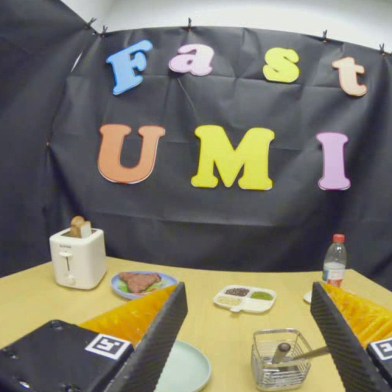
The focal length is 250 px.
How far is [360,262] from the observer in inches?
37.71

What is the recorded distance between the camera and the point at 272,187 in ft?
3.38

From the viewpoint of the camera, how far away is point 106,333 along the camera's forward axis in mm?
83

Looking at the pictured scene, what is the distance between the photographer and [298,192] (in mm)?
1005

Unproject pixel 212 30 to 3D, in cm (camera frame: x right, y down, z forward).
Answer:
(2.4, -101.0, 106.5)

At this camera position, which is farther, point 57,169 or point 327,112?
point 57,169

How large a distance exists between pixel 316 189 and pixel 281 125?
0.37 metres

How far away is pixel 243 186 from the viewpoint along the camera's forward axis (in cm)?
104.6

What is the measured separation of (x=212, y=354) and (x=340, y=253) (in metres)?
0.42

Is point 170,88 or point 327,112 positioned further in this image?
point 170,88

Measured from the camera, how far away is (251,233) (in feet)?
3.40

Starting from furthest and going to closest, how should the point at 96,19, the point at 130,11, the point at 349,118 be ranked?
the point at 130,11 > the point at 96,19 > the point at 349,118

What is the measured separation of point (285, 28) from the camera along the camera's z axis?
3.418 ft

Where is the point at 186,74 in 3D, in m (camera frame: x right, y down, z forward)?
(-0.079, -0.664, 1.084)

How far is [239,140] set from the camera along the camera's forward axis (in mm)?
1053

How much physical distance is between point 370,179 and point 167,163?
93.0 cm

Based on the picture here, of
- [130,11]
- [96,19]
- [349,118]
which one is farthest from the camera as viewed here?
[130,11]

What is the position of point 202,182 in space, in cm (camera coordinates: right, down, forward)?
(2.4, -6.6, 107.0)

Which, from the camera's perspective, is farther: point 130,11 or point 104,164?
point 130,11

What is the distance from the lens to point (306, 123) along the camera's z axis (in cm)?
100.6

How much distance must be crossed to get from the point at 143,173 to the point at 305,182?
0.71 m

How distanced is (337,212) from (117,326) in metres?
1.11

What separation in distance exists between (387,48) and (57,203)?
2111mm
